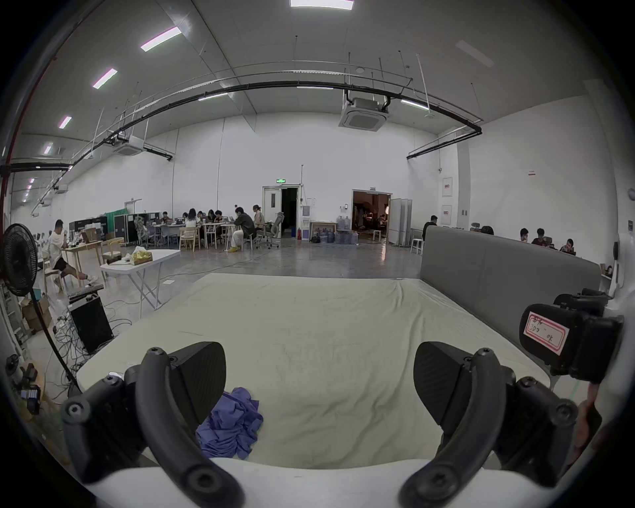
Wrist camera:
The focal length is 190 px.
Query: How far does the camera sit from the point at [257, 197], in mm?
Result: I'd say 6868 mm.
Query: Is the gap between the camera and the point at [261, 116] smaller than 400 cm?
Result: No.
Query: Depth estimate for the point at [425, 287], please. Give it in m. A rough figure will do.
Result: Depth: 1.40 m.
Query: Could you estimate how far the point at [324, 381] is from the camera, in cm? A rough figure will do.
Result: 55 cm or so.
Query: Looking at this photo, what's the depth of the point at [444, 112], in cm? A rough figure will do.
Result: Approximately 291 cm.
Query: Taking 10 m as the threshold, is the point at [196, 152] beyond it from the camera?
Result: No.
